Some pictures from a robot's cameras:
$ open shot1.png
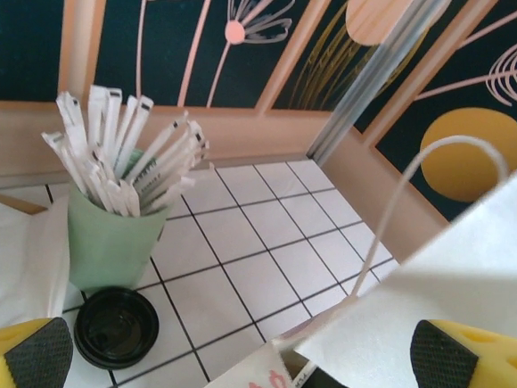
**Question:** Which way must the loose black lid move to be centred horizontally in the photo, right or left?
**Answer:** right

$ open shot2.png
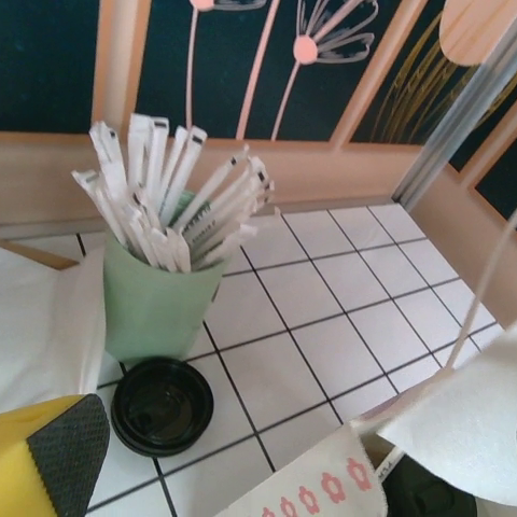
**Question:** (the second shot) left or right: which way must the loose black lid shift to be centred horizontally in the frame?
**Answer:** right

